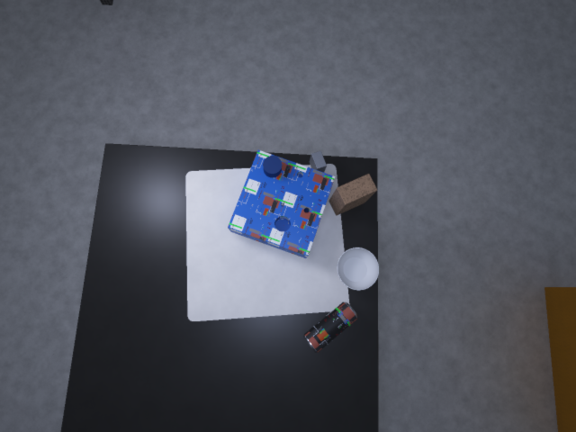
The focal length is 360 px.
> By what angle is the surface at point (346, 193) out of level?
1°.
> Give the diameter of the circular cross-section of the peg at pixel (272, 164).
0.046 meters.
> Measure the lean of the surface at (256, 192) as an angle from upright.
90°.
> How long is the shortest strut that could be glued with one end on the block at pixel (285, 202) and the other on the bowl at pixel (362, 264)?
0.076 meters.
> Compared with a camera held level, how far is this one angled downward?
78°.
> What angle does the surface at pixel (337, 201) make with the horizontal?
89°.
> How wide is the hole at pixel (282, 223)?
0.039 meters.
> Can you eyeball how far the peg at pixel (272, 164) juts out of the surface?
0.034 meters.
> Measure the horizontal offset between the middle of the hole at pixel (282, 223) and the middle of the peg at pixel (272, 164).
0.142 meters.
